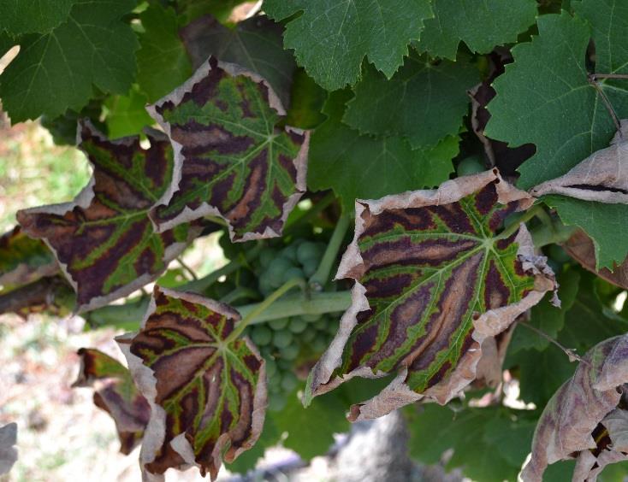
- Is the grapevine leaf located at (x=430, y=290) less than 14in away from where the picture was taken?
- No.
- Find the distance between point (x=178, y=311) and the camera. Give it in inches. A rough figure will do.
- 25in.
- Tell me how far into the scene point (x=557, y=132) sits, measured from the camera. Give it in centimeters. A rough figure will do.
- 60cm.
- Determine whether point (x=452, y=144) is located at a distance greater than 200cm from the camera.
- No.
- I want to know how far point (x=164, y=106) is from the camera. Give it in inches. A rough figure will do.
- 25in.
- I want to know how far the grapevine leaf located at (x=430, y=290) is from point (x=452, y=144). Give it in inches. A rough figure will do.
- 3in.
